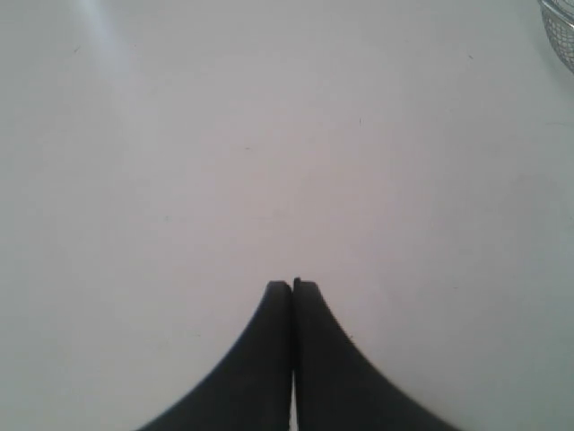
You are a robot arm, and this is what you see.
Which lies at a shorter distance from the camera: the point at (377,385) or the point at (38,287)? Reply in plain English.
Answer:
The point at (377,385), it seems.
What is the Euclidean distance between the point at (394,297) and the point at (377,385)? Reply in plain English.
Answer:
Around 16.9 cm.
What distance separates the point at (213,417) from the point at (91,269)? Reply in plain English.
Answer:
Roughly 22.3 cm in a straight line.
